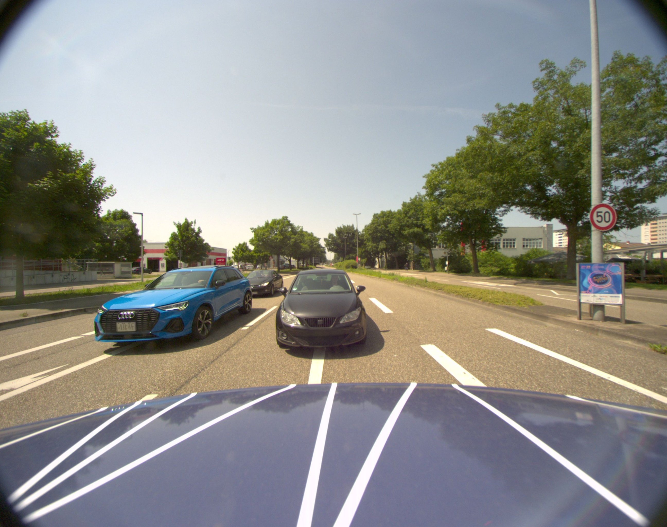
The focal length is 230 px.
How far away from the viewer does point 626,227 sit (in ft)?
50.2

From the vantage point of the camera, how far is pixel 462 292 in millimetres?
9620

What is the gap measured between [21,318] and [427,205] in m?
31.3

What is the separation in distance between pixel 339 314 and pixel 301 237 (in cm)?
4451

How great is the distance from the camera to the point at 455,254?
4280cm

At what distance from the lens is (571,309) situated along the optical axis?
8098mm

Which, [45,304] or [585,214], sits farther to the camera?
[585,214]

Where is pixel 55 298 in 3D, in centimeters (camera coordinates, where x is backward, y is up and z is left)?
(-1153, -161, 1376)

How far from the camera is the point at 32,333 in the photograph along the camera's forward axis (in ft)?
22.1

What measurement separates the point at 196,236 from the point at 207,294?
122 feet

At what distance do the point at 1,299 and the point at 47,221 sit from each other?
16.9 feet

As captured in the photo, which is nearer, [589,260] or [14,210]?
[14,210]

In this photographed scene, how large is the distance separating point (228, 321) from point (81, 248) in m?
10.1

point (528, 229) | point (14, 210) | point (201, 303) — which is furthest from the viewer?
point (528, 229)

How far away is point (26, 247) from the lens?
9588mm

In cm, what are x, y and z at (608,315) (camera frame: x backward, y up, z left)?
(-724, -152, -846)

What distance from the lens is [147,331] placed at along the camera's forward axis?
162 inches

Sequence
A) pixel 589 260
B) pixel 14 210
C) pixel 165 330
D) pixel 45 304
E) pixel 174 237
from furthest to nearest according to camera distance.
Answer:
pixel 174 237 > pixel 589 260 > pixel 45 304 > pixel 14 210 > pixel 165 330

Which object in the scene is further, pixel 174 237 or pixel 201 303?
pixel 174 237

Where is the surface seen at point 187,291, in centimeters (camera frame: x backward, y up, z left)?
(-659, -72, 414)

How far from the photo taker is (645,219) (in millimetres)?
15669

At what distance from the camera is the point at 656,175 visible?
38.5 ft

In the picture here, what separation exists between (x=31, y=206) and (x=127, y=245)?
25.3 m
